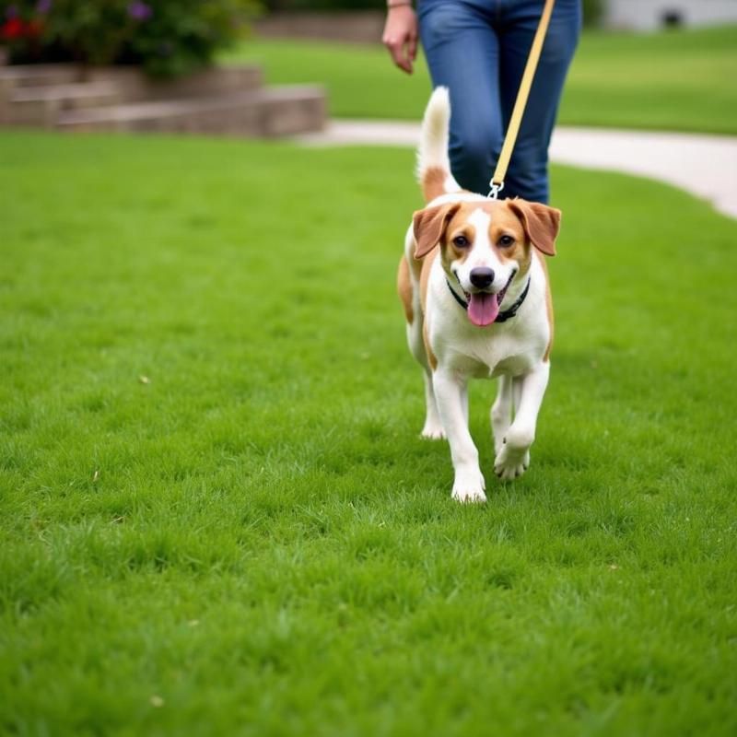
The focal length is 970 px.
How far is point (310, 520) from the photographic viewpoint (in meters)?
3.67

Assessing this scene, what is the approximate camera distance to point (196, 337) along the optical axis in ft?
19.8

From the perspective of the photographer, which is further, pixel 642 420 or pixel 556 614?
pixel 642 420

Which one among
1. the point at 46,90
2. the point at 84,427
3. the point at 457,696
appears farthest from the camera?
the point at 46,90

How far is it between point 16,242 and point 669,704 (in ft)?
23.1

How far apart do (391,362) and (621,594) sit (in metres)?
2.77

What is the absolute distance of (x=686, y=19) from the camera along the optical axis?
1794 inches

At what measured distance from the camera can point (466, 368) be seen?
3.92m

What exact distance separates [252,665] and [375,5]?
41.4 metres

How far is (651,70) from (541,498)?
24728 mm

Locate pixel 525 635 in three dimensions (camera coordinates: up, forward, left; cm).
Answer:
(-79, 289, -47)

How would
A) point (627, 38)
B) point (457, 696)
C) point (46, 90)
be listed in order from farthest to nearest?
point (627, 38), point (46, 90), point (457, 696)

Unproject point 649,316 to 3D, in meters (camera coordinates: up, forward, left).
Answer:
(0.35, 6.59, -1.90)

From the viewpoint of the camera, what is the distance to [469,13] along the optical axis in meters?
4.68

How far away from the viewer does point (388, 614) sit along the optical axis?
118 inches

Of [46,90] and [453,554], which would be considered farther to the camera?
[46,90]

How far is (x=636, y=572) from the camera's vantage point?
330 centimetres

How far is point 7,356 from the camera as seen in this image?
546 centimetres

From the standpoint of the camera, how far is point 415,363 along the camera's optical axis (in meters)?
5.74

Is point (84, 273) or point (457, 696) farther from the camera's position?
point (84, 273)

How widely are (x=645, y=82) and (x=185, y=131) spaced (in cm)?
1276

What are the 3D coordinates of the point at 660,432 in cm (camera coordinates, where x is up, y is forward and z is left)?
(-30, 459, -138)

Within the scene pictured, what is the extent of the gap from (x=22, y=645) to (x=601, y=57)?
99.4ft
